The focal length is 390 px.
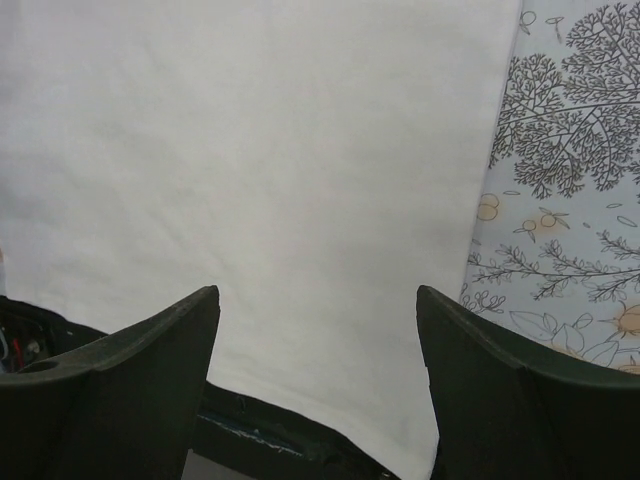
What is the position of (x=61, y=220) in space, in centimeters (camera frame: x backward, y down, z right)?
(-38.1, -2.4, -25.4)

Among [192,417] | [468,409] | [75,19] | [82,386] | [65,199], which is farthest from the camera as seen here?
[65,199]

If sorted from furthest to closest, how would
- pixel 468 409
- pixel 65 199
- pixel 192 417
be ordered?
1. pixel 65 199
2. pixel 192 417
3. pixel 468 409

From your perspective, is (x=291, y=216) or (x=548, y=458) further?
(x=291, y=216)

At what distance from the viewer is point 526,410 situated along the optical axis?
6.9cm

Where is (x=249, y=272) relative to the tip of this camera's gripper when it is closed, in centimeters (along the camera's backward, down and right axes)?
(-14.9, 0.2, -5.2)

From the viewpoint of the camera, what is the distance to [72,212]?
0.370 meters

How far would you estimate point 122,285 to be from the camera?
1.214 ft

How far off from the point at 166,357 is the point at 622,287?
0.215 m

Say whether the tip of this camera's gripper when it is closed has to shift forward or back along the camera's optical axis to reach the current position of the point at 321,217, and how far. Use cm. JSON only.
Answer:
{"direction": "forward", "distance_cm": 10.7}

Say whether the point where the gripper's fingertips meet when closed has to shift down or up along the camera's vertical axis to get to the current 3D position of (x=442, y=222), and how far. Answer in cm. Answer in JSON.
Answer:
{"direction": "up", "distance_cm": 3.2}

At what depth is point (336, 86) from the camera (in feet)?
0.740

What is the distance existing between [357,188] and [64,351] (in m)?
0.431

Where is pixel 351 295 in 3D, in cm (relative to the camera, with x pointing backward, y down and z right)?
(-26.6, 3.4, 2.1)

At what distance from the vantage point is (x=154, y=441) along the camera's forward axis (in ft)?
0.301

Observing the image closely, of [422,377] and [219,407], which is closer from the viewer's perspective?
[422,377]

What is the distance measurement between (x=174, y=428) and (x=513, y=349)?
0.285 feet

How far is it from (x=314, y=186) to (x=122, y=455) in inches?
7.68

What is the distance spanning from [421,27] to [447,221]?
0.335 ft

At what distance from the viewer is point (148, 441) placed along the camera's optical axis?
8.8 centimetres

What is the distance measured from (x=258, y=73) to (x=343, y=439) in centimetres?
27.6

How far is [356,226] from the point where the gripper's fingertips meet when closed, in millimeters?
106

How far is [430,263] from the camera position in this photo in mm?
235

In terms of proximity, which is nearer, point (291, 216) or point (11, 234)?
point (291, 216)

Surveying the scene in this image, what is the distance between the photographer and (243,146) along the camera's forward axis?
0.266 metres

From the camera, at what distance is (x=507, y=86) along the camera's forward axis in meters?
0.190

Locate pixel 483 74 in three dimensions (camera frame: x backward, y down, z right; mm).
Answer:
(-192, -84, 80)
